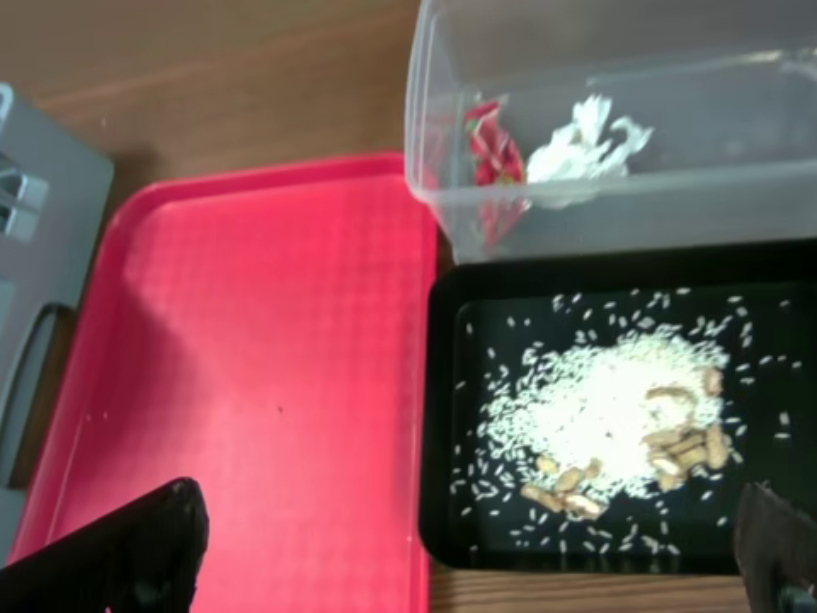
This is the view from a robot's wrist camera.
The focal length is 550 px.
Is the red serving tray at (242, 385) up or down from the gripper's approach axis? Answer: In the gripper frame, the vertical direction toward the red serving tray at (242, 385) is down.
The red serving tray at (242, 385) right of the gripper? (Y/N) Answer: N
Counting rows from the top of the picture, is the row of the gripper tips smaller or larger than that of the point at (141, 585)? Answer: The row number is smaller for the gripper tips.
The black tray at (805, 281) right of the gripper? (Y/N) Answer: Y
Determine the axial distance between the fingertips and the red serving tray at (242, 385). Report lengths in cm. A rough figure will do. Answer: Counting only the direction the gripper points, the red serving tray at (242, 385) is ahead of the jaw tips by 27cm.
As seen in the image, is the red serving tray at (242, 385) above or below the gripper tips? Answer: In the image, the red serving tray at (242, 385) is above the gripper tips.
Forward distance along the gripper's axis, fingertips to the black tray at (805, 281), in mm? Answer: Along the tool axis, the black tray at (805, 281) sits beyond the tool tip by 262mm.
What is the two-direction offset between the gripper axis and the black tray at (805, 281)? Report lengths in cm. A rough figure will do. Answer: Aligning the claw with the black tray at (805, 281) in the tool frame takes 22cm to the right and 6cm down.
